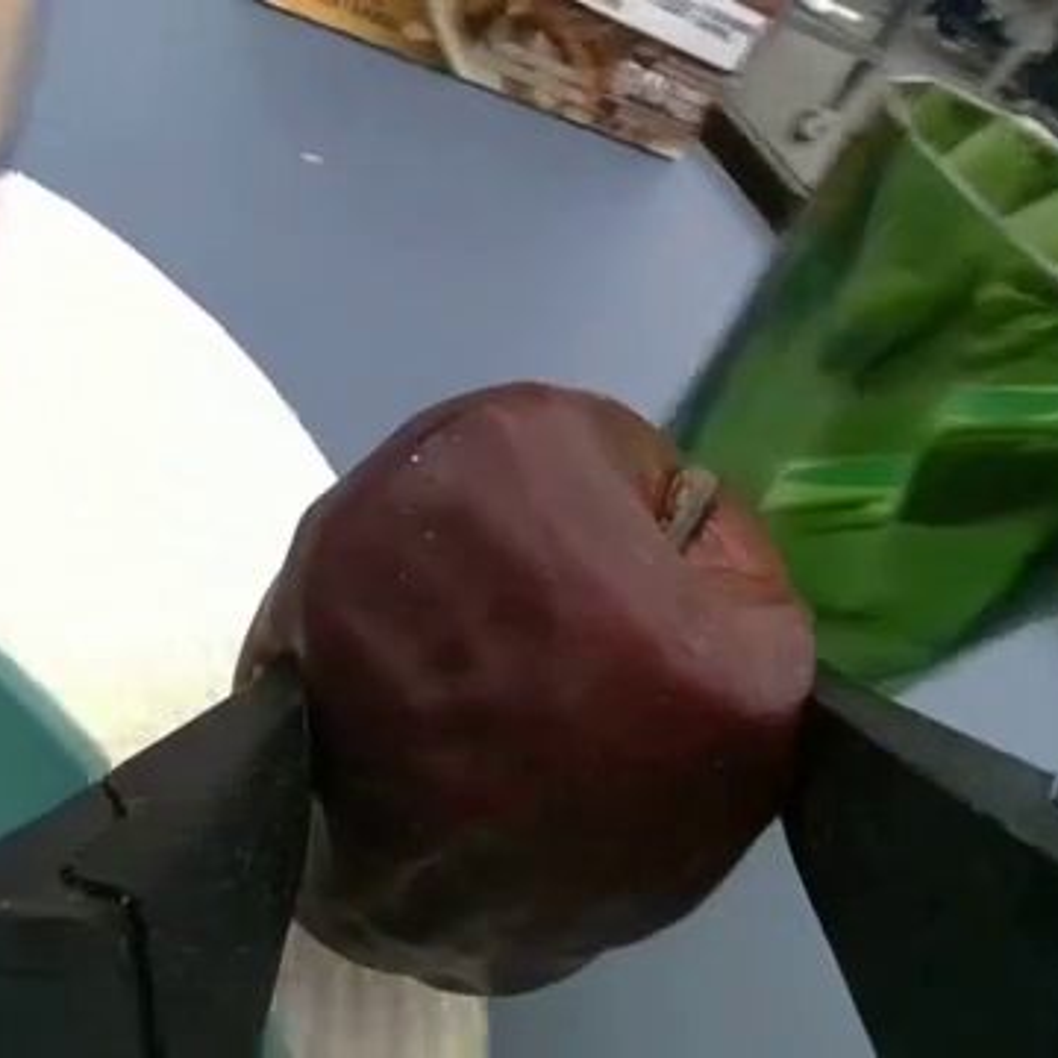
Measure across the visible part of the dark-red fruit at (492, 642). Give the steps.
Physical size ≈ 6.0 cm
Edge pixels: (392, 436), (636, 938)
Apparent size = √((636 − 392)² + (938 − 436)²) = 558 px
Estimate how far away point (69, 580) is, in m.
0.156
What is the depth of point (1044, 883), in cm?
6.1
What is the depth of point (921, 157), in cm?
12.8
